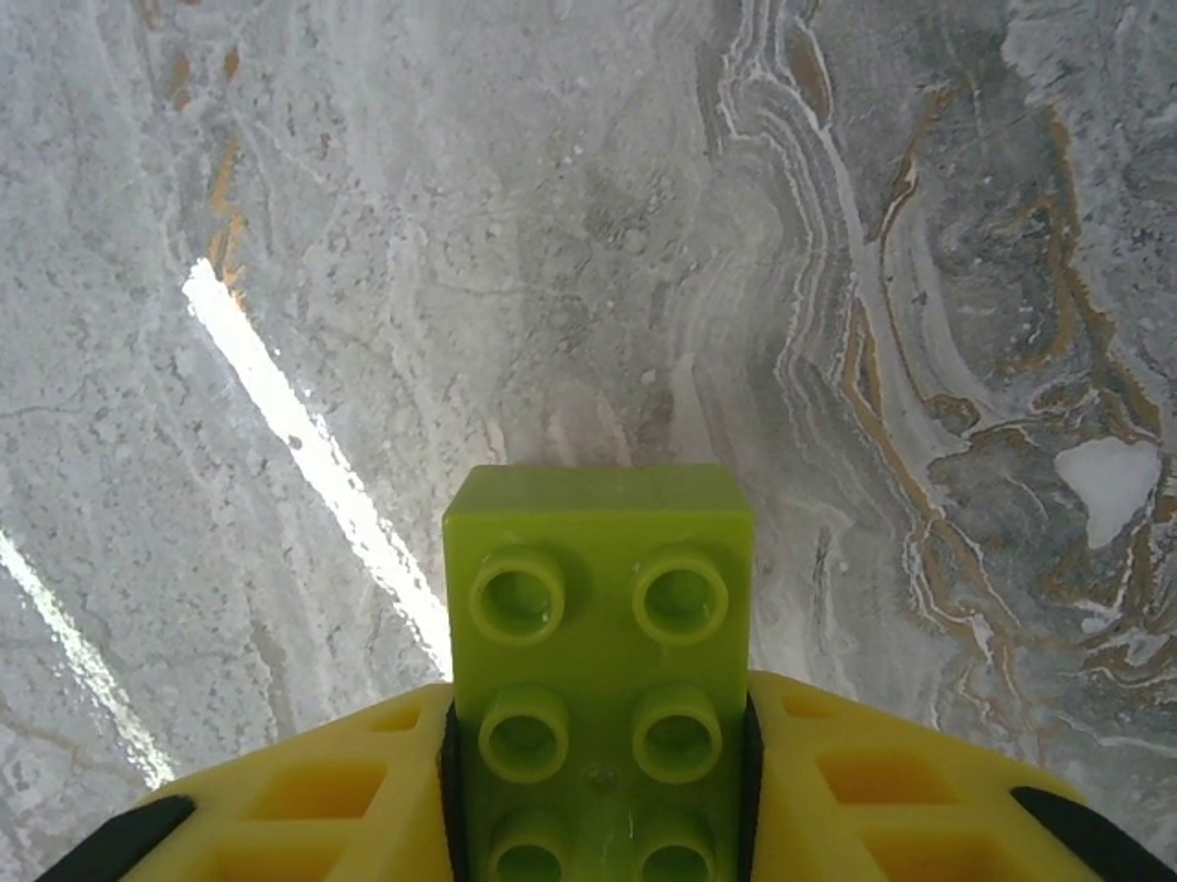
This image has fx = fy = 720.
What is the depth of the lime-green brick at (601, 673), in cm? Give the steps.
Physical size ≈ 3.1 cm
Opposite edges: (455, 673), (745, 673)
Size in pixels = 745 − 455 = 290 px
Distance = focal length × physical size / size in pixels = 720 × 3.1 / 290 = 7.7 cm
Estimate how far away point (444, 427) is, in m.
0.134
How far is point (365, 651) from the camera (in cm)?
14.5
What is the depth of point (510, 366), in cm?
13.1
